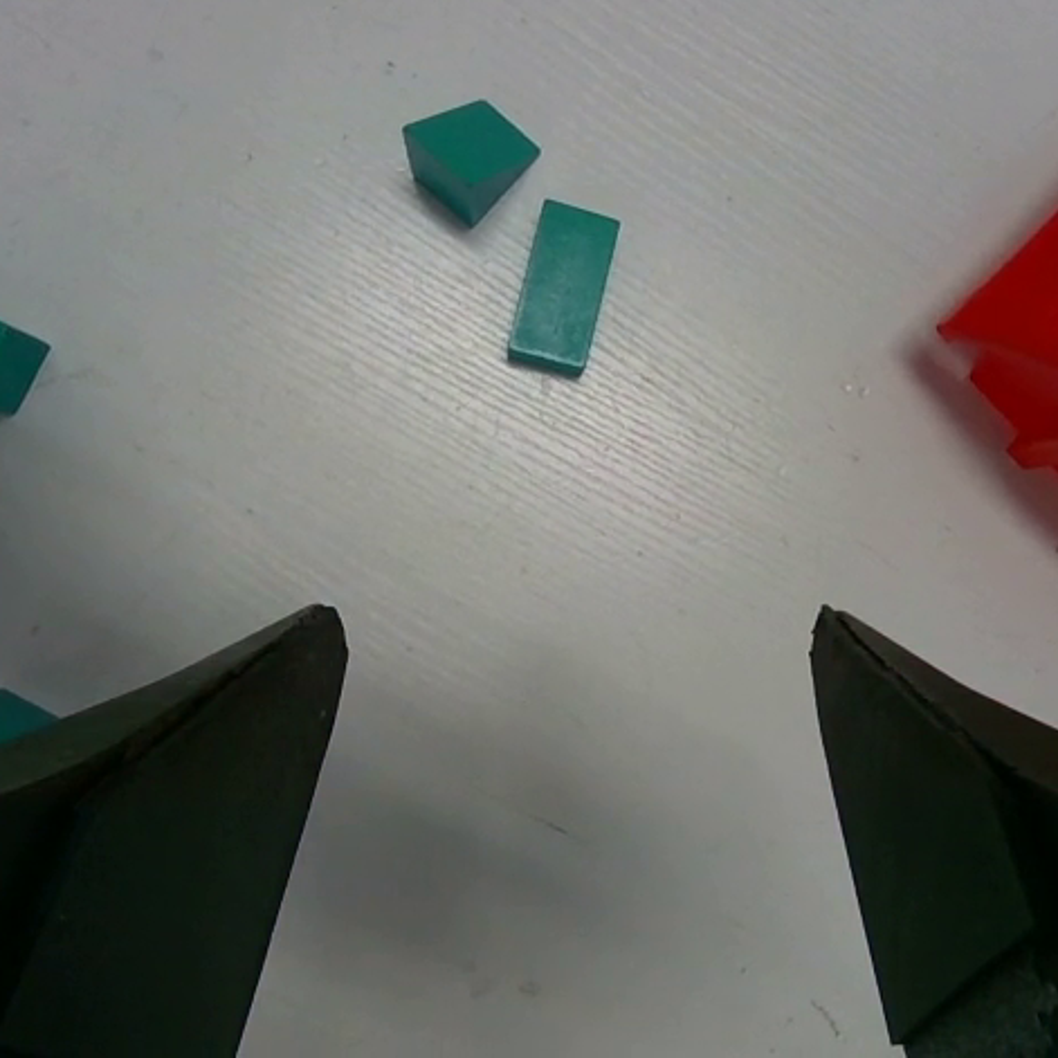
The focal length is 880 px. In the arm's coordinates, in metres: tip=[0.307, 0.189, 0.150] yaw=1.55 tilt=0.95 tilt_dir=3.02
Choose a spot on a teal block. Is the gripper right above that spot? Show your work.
Teal block: at (576, 239)
Spot straight below the gripper: (535, 605)
Offset right in the picture ≈ 0.010 m
Offset up in the picture ≈ 0.114 m
Picture right, in the arm's axes = (cos(yaw), sin(yaw)) = (cos(1.55), sin(1.55)) = (0.021, 1.000)
Picture up, in the arm's axes = (-sin(yaw), cos(yaw)) = (-1.000, 0.021)
Move = offset right · picture right + offset up · picture up = 0.010 · (0.021, 1.000) + 0.114 · (-1.000, 0.021) = (-0.114, 0.012) m
New position = tip + move = (0.307, 0.189) + (-0.114, 0.012) = (0.193, 0.201) m
Length of the move = √((-0.114)² + 0.012²) = 0.115 m
Lined up (within 0.02 m)? 0.115 ≥ 0.02, so no
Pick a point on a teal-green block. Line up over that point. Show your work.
Teal-green block: at (470, 153)
Spot straight below the gripper: (535, 605)
Offset right in the picture ≈ -0.023 m
Offset up in the picture ≈ 0.134 m
Picture right, in the arm's axes = (cos(yaw), sin(yaw)) = (cos(1.55), sin(1.55)) = (0.021, 1.000)
Picture up, in the arm's axes = (-sin(yaw), cos(yaw)) = (-1.000, 0.021)
Move = offset right · picture right + offset up · picture up = -0.023 · (0.021, 1.000) + 0.134 · (-1.000, 0.021) = (-0.134, -0.020) m
New position = tip + move = (0.307, 0.189) + (-0.134, -0.020) = (0.173, 0.169) m
Length of the move = √((-0.134)² + (-0.020)²) = 0.135 m
Lined up before the move (within 0.02 m)? 0.135 ≥ 0.02, so no
